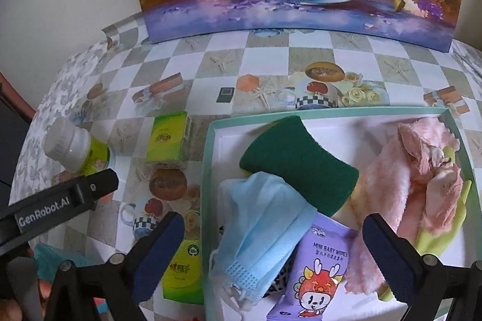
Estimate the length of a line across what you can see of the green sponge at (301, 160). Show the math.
Actual span ≈ 9.9 cm
Endpoints: (258, 136), (353, 189)
Span in pixels = √((353 − 258)² + (189 − 136)²) = 109 px
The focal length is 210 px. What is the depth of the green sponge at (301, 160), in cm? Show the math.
Distance from the camera = focal length × actual span / span in pixels = 210 × 9.9 / 109 = 19.1 cm
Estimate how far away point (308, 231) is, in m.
0.153
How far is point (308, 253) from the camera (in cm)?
14.5
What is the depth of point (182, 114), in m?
0.233
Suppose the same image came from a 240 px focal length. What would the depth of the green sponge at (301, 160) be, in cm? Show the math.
Distance from the camera = focal length × actual span / span in pixels = 240 × 9.9 / 109 = 21.8 cm
